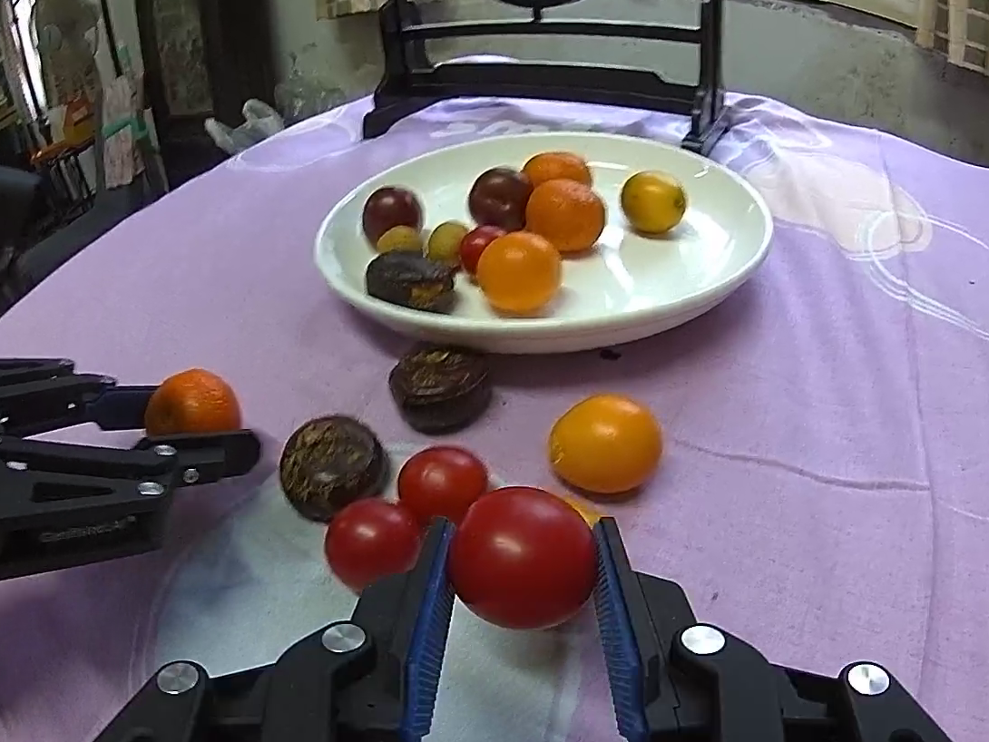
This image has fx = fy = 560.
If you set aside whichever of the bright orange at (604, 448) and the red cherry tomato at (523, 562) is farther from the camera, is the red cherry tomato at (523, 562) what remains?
yes
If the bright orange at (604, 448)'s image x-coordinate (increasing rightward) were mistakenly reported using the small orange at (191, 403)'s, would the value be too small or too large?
too small
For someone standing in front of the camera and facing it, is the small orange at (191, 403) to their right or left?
right
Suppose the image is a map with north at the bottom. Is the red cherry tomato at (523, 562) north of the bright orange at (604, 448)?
yes
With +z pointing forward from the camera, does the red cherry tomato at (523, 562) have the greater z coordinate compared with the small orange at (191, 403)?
no
